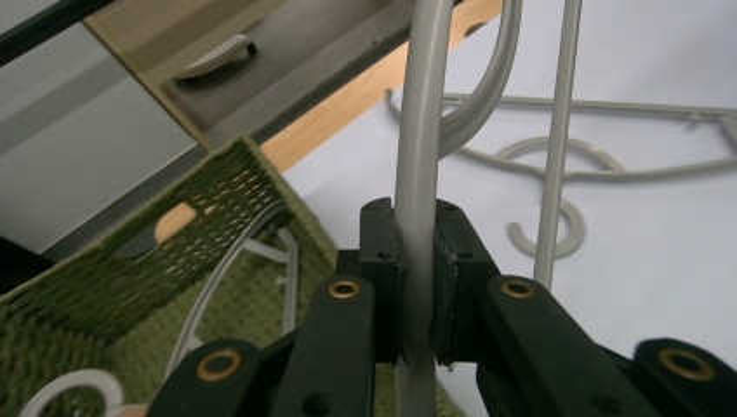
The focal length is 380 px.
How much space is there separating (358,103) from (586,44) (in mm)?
296

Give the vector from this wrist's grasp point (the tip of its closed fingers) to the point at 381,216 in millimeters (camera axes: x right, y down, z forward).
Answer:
(-7, -5, -19)

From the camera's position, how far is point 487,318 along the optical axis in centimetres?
7.2

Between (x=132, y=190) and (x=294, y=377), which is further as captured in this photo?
(x=132, y=190)

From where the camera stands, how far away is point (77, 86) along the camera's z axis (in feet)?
3.624

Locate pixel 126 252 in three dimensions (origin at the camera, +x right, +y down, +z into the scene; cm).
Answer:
(-23.9, 4.4, 36.8)

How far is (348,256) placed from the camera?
0.096 metres

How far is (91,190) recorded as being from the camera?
127.2 centimetres

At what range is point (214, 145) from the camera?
5.000ft

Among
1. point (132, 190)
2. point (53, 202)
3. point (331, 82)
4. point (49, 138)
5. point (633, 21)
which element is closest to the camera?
point (633, 21)

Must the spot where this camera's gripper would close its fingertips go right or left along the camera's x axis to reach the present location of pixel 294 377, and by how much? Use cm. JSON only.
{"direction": "left", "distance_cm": 2.0}

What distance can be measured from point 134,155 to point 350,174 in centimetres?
118.7

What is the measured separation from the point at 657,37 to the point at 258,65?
64.63 inches

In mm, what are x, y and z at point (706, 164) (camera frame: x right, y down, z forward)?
(298, -39, 331)

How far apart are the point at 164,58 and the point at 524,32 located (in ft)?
3.860

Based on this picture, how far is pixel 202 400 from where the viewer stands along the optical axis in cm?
5.2

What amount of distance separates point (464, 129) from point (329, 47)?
1710 mm

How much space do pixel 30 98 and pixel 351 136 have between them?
1110mm

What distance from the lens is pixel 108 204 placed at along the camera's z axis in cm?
133.6

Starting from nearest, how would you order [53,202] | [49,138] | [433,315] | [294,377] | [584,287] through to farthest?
1. [294,377]
2. [433,315]
3. [584,287]
4. [49,138]
5. [53,202]

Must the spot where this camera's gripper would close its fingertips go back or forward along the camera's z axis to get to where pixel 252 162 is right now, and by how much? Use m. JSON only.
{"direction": "forward", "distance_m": 0.259}

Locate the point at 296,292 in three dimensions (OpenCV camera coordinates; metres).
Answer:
(-0.070, 0.081, 0.362)

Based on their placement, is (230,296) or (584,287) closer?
(584,287)

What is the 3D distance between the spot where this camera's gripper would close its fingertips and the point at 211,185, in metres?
0.298

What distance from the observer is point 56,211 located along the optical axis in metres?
1.233

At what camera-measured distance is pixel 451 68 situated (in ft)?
1.639

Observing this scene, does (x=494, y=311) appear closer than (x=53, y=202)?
Yes
